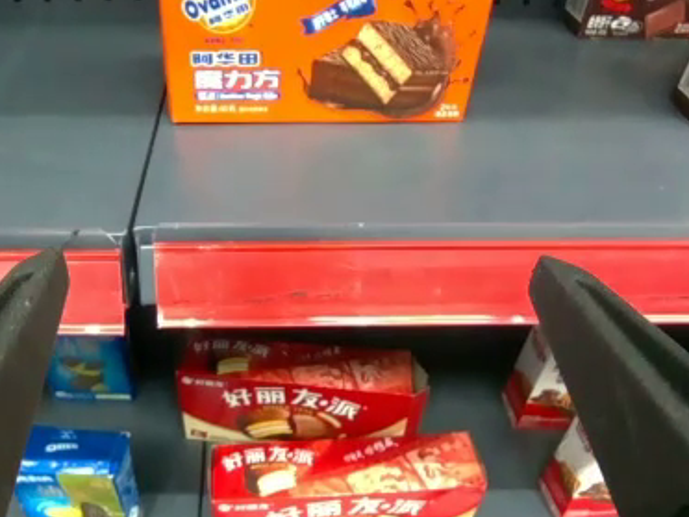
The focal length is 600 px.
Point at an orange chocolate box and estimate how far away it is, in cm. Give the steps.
Pixel: (323, 39)
Opposite edges: (163, 39), (484, 39)
Apparent span = 484 - 163 = 321 px
True span: about 15.4 cm
Depth = focal length * true span / apparent span = 600 * 15.4 / 321 = 28.8 cm
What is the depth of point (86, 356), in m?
0.604
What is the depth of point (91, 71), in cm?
37.6
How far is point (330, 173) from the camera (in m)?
0.281
